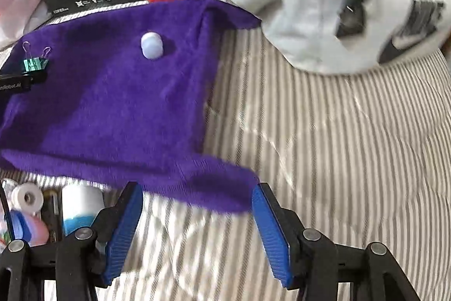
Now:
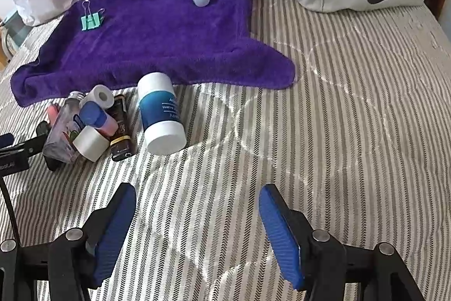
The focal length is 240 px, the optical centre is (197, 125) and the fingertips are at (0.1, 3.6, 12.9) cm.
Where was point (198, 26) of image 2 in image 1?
[144, 94]
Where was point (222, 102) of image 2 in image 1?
[160, 224]
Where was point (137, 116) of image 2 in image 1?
[65, 228]
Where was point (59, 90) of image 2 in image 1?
out of view
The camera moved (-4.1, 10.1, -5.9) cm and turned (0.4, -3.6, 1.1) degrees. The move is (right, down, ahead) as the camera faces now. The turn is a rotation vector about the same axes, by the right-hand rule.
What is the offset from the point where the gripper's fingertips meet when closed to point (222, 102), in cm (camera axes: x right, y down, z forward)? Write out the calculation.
Same point in image 1: (160, 224)
Lens distortion: small
Without the rotation = (160, 224) rotated by (-0.4, 3.6, -1.1) degrees = (177, 226)
Disparity in y = 226 - 102 = 124 px
Pixels from centre = 226 - 125 = 101 px
Depth = (focal length · move down - pixels from centre · move ahead) / disparity = (240 · 10.1 - 101 · (-5.9)) / 124 = (2424 - (-595.9)) / 124 = 3019.9 / 124 = 24.4 cm
Right of the camera = (x - centre x) · depth / focal length = (222 - 197) · 24.4 / 240 = 2.5 cm
Down from the camera = (y - centre y) · depth / focal length = (102 - 125) · 24.4 / 240 = -2.3 cm
Offset = (right, down, depth) - fingertips = (2.5, -2.3, 24.4) - (0.1, 3.6, 12.9) = (2.4, -5.9, 11.5) cm
Between the fingers? no
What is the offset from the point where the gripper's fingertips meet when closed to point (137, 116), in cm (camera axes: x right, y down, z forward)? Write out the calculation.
Same point in image 1: (65, 228)
Lens distortion: too large to triangulate
Depth by eye ≈ 25.2 cm
Right of the camera ≈ -6.5 cm
Down from the camera ≈ -1.0 cm
Offset = (right, down, depth) - fingertips = (-6.5, -1.0, 25.2) - (0.1, 3.6, 12.9) = (-6.6, -4.6, 12.3) cm
Between the fingers? no
